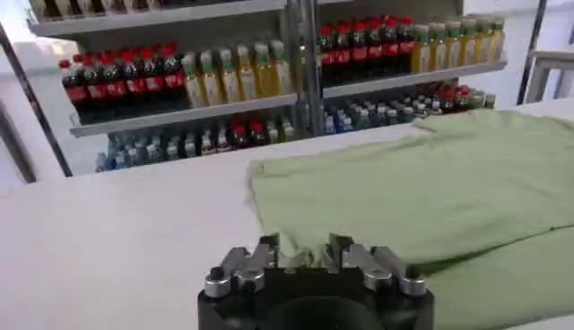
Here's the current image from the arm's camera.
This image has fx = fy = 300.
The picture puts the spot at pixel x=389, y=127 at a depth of 22.7 inches.
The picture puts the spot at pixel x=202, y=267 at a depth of 11.4 inches.
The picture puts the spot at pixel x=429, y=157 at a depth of 17.8 inches.
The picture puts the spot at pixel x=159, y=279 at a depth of 11.1 inches.
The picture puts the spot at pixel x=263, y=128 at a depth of 50.4 inches.
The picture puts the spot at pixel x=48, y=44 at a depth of 54.9 inches.
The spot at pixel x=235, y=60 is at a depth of 46.6 inches.
